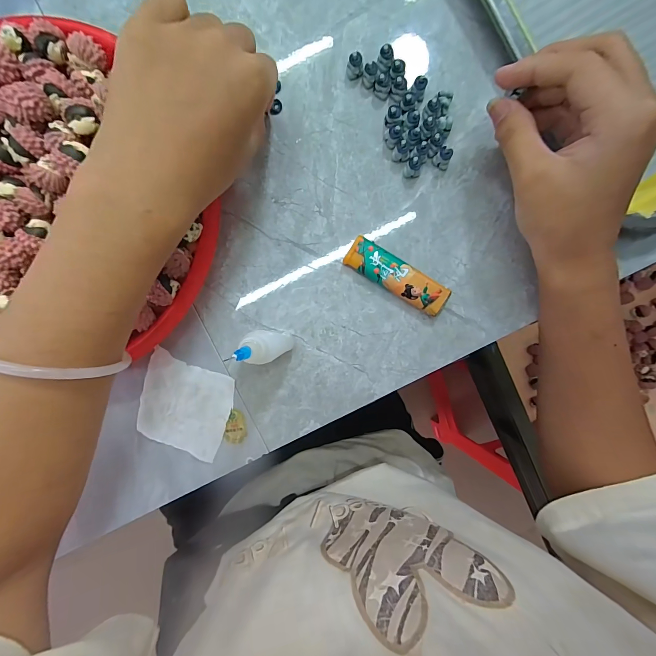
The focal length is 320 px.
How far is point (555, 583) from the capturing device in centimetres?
18.3

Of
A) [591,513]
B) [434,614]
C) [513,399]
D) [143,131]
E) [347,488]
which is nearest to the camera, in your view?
[143,131]

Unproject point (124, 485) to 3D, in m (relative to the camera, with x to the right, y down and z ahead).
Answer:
(-0.157, 0.121, 0.247)

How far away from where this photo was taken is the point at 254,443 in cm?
24.3

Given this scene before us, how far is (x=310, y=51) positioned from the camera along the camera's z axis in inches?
9.10

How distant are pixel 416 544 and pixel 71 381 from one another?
221 mm

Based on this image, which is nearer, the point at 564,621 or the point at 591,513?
the point at 564,621

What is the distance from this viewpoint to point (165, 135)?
14.5 centimetres

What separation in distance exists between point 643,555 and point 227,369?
289mm

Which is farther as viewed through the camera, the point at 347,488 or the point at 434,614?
the point at 347,488

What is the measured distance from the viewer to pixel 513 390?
0.400 metres

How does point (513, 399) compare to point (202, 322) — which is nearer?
point (202, 322)

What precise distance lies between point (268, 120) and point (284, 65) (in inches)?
1.56

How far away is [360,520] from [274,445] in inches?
3.47

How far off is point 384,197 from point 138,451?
0.878 ft

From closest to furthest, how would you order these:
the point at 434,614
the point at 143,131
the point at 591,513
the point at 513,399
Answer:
the point at 143,131
the point at 434,614
the point at 591,513
the point at 513,399

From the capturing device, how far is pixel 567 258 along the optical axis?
18.7 centimetres

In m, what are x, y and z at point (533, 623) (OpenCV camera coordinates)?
(0.102, 0.147, 0.160)

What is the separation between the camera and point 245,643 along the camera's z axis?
177 millimetres

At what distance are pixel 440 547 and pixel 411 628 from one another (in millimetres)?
57

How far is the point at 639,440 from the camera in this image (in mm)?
231

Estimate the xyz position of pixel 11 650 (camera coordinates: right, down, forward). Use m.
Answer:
(-0.134, 0.136, 0.135)

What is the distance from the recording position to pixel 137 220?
14.5cm
